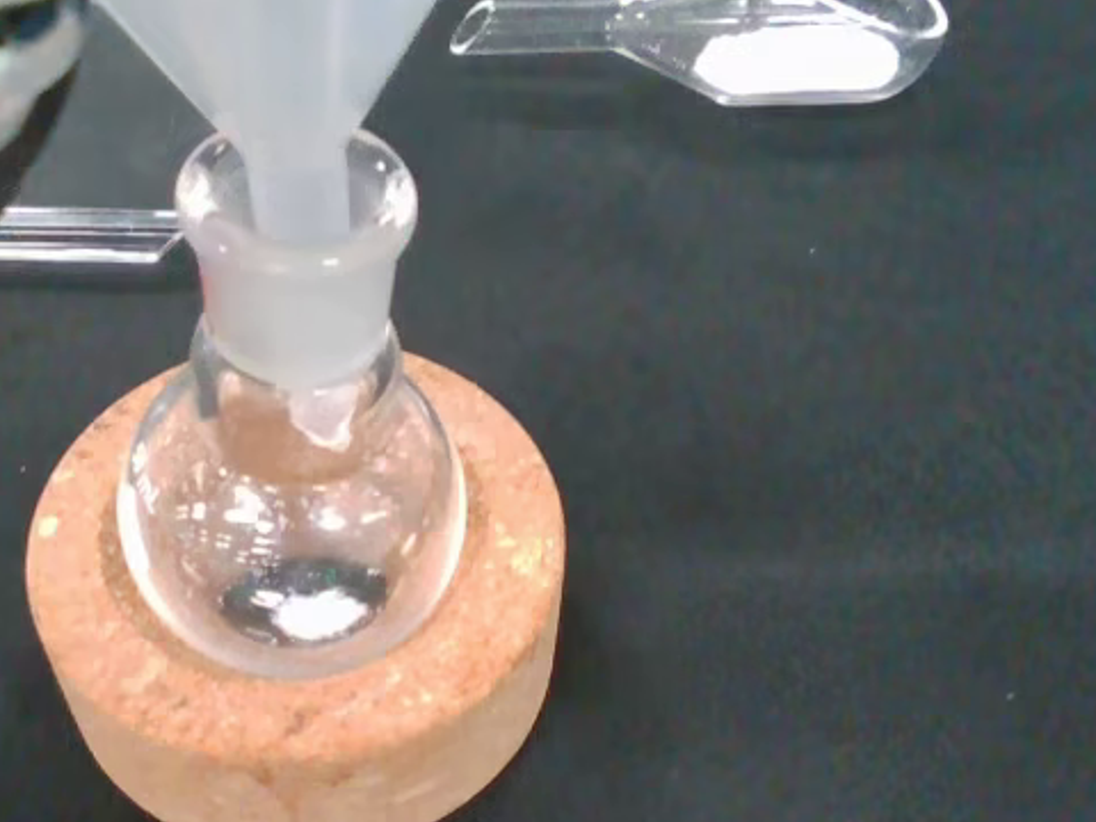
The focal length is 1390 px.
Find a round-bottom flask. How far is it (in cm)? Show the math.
Position in the image: (291, 498)
Edges: (154, 406), (428, 406)
Size in pixels = 428 - 154 = 274 px
True size ≈ 3.7 cm
Distance = focal length * true size / size in pixels = 1390 * 3.7 / 274 = 18.8 cm
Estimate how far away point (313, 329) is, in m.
0.16
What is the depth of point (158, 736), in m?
0.18
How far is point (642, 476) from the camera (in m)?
0.24
